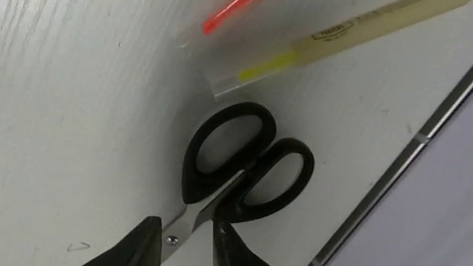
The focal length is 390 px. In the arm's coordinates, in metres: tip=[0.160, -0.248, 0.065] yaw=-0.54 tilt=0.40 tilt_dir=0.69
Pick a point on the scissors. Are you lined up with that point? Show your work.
Scissors: pixel (217, 194)
Going straight down, the gripper lands at: (174, 165)
Gap right in the picture ≈ 0.021 m
Gap up in the picture ≈ -0.016 m
Picture right, in the arm's axes = (cos(yaw), sin(yaw)) = (cos(-0.54), sin(-0.54)) = (0.858, -0.514)
Picture up, in the arm's axes = (-sin(yaw), cos(yaw)) = (0.514, 0.858)
Move = gap right × picture right + gap up × picture up = 0.021 × (0.858, -0.514) + (-0.016) × (0.514, 0.858) = (0.010, -0.025) m
Goal = tip + move = (0.160, -0.248) + (0.010, -0.025) = (0.170, -0.273) m
Distance to move = √(0.010² + (-0.025)²) = 0.027 m
Lined up (within 0.02 m)? 0.027 ≥ 0.02, so no
